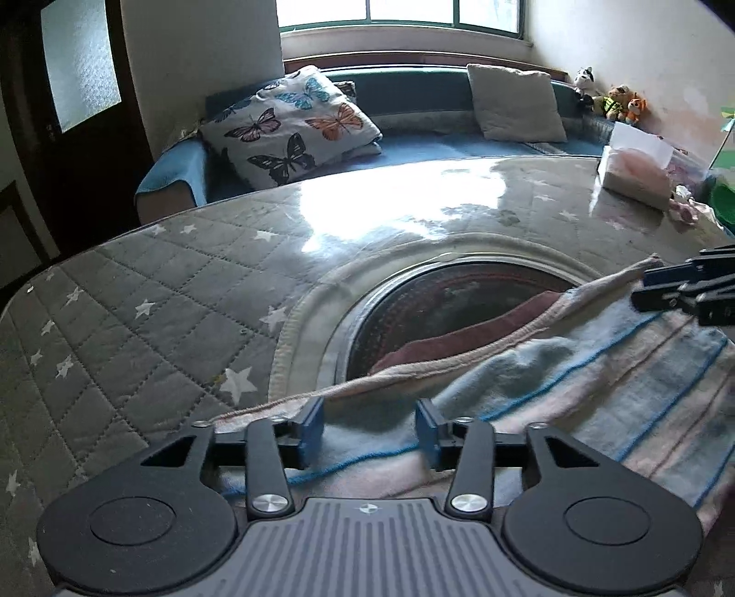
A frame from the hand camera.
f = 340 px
<question>The spot located at (636, 166) and the dark pink cloth located at (473, 335): distance? Use cm.</question>
<answer>About 43.6 cm.</answer>
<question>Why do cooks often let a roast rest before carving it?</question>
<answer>Resting helps the meat keep more of its juices when it is cut.</answer>
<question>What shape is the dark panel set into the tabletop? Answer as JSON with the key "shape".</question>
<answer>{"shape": "round"}</answer>
<question>What's the range from the camera to the spot at pixel (501, 311)? Use cm.</question>
<answer>About 24.0 cm.</answer>
<question>distance from camera to the spot at pixel (326, 273)? Use cm.</question>
<answer>About 27.3 cm.</answer>
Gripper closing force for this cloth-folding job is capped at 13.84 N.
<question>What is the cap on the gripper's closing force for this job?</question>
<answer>The gripper's closing force is capped at 13.84 N.</answer>
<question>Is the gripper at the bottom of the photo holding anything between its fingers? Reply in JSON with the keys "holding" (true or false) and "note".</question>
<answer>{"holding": false, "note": "The fingers are open with nothing clearly gripped; a striped cloth lies just beyond them."}</answer>
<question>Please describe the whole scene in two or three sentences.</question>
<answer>A table with a grey, star-patterned quilted cover has a round dark panel set into it, and a striped cloth and a dark reddish cloth lie on top. Behind it is a blue sofa with pillows and a few soft toys, beneath a bright window. A black gripper is in the foreground, and part of another dark gripper shows at the right edge.</answer>
<question>Judging by depth only, is the dark pink cloth located at (473, 335) nearer to the viewer than the grey star-quilted table cover located at (152, 299)?</question>
<answer>Yes.</answer>
